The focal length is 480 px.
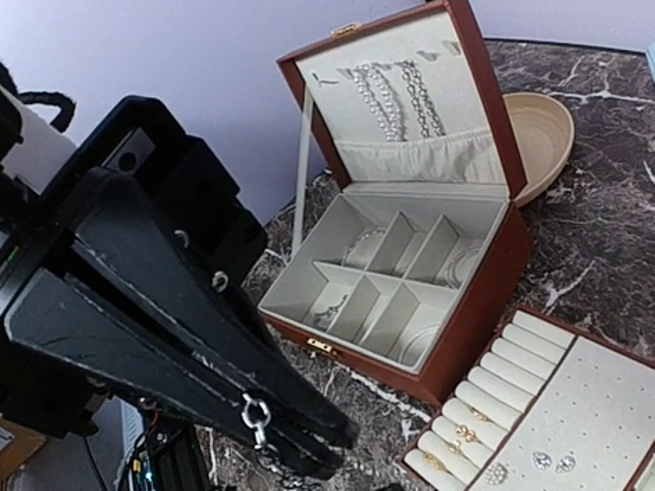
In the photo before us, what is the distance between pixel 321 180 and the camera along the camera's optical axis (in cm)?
73.8

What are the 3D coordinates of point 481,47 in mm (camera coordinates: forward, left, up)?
(332, -119, 151)

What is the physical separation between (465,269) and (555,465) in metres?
0.214

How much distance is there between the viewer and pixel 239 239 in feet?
0.531

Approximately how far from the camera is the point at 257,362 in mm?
92

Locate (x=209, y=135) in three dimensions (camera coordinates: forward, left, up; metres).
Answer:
(0.722, 0.185, 0.174)

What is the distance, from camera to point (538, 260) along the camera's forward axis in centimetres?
39.6

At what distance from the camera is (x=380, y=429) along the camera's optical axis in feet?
1.252

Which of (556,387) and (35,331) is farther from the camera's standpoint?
(556,387)

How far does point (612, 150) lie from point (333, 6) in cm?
50.9

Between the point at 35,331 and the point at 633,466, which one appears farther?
the point at 633,466

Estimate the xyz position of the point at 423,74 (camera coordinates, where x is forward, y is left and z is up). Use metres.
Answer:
(0.389, -0.083, 0.147)

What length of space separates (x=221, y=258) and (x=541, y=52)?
63.4cm

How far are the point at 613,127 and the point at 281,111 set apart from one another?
504 mm

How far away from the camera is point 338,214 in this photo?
1.794 feet

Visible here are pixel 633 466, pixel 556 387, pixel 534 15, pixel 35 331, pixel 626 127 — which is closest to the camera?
pixel 35 331

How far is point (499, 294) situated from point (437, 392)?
0.101m

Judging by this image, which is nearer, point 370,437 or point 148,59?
point 370,437

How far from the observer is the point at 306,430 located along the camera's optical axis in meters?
0.090

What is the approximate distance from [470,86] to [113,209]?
1.085ft

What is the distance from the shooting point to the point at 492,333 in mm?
379

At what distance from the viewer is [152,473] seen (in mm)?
511

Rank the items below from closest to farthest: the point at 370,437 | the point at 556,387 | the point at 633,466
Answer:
the point at 633,466 < the point at 556,387 < the point at 370,437
